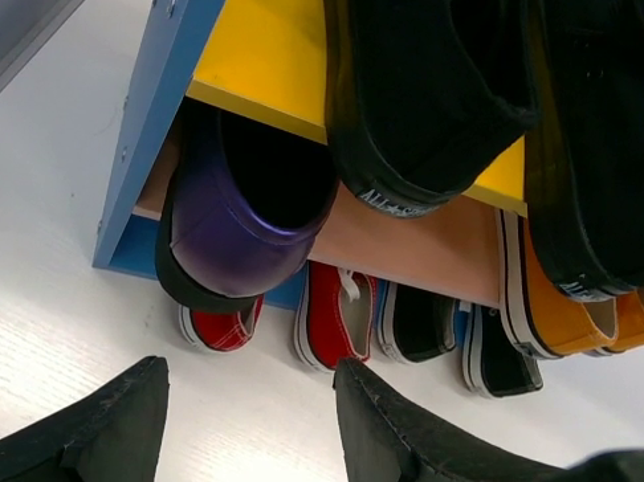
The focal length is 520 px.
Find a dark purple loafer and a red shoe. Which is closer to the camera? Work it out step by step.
Dark purple loafer: at (251, 192), depth ≈ 25.2 cm
Red shoe: at (334, 321), depth ≈ 45.2 cm
Comparison: 25.2 < 45.2
Closer to the camera: dark purple loafer
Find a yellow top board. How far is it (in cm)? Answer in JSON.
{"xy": [263, 62], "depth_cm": 22.3}
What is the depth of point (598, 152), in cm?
23.9
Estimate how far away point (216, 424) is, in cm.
45.8
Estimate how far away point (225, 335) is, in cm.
40.8
